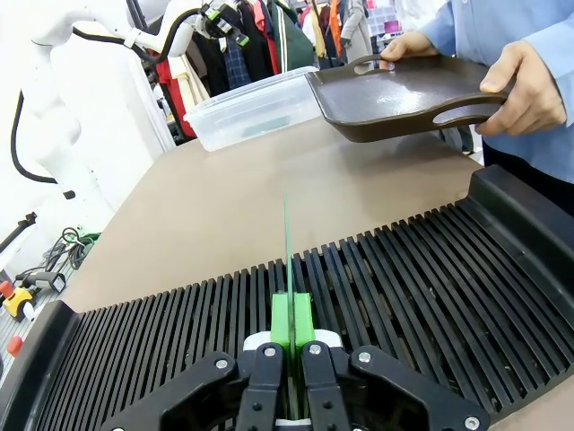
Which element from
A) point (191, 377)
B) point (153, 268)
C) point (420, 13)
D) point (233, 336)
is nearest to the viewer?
point (191, 377)

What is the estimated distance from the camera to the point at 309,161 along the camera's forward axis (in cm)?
50.0

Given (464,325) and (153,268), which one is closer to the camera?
(464,325)

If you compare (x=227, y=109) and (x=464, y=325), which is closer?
(x=464, y=325)

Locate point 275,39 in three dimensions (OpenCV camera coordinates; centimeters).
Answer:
(-6.7, -102.3, 160.6)

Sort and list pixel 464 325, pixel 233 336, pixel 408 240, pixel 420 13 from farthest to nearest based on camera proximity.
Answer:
1. pixel 420 13
2. pixel 408 240
3. pixel 233 336
4. pixel 464 325

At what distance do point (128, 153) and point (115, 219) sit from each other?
57.22 inches

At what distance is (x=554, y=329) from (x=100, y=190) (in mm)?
1027

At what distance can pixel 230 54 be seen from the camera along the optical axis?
1633mm

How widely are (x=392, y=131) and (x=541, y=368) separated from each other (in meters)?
0.27

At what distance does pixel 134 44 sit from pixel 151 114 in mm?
1331

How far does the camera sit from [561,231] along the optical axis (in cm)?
16.1

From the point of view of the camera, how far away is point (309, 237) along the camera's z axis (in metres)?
0.32

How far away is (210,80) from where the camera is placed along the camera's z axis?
177.2 cm

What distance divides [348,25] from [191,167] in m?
2.73

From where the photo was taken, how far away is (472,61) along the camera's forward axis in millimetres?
425

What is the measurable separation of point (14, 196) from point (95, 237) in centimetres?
108.0

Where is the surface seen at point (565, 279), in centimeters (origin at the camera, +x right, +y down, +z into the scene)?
(18.0, 3.7, 15.2)

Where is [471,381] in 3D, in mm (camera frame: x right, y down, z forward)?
(95, 82, 135)

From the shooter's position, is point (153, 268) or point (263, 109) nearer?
point (153, 268)

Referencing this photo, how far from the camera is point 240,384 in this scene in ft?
0.33

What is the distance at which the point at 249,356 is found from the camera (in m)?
0.11

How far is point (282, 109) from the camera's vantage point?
27.02 inches
